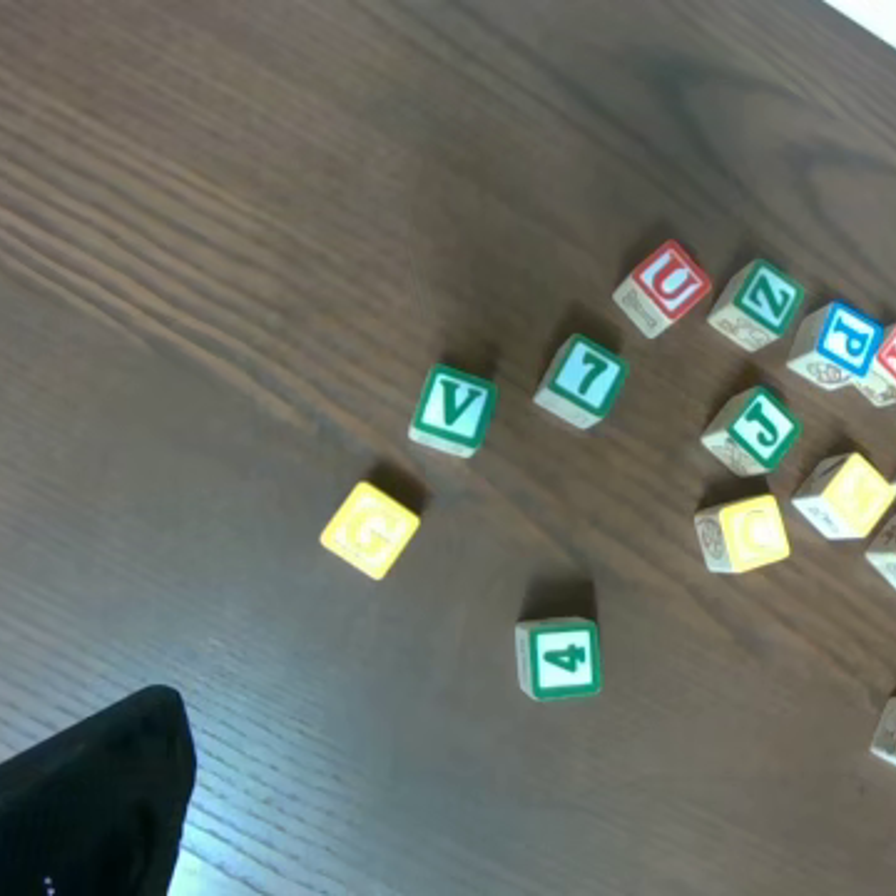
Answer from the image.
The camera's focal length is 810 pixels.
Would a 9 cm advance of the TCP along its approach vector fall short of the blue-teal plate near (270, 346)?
This photo doesn't show any blue-teal plate.
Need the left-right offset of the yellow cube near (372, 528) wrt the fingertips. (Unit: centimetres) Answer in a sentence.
My estimate is 8.1 cm left.
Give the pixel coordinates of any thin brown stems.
I can't spot any thin brown stems.
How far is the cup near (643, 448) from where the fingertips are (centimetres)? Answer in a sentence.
I don't see the cup anywhere in the frame.
